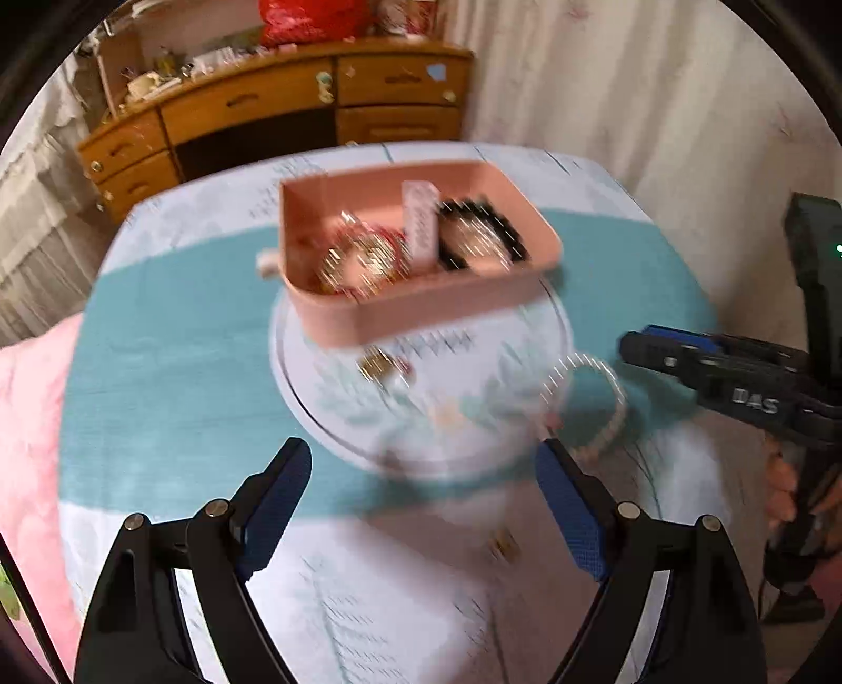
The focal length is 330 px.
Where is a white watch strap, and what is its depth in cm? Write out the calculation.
Position in the image: (419, 221)
Edges: (403, 227), (438, 227)
Span in the image = 438 - 403 = 35 px
True span ~ 2.0 cm
Depth = focal length * true span / span in the image = 330 * 2.0 / 35 = 18.9 cm
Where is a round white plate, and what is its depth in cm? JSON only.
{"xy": [327, 416], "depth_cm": 17.4}
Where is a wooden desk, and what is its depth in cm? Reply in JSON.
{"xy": [295, 106], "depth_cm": 59.9}
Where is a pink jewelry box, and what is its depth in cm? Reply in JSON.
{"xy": [421, 295], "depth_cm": 17.0}
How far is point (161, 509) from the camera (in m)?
0.134
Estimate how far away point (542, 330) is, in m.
0.213
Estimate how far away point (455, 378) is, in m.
0.191
